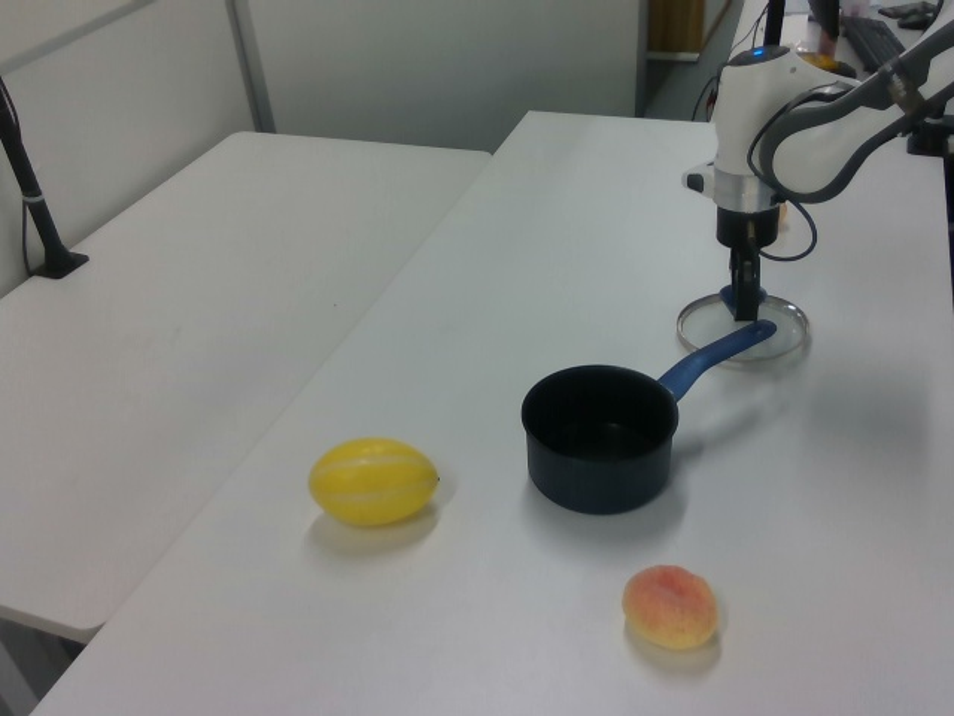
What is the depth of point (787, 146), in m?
0.942
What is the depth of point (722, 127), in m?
1.061
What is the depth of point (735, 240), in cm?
112.8
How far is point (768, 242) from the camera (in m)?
1.125
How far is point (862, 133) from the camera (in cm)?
90.9
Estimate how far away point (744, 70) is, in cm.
101.2
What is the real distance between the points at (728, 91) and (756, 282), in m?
0.234
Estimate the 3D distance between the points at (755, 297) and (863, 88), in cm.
30.8
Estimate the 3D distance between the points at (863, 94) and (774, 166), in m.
0.109
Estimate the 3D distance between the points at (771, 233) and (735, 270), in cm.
6.8
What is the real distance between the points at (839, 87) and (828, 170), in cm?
12.6
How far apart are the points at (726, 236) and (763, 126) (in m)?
0.153
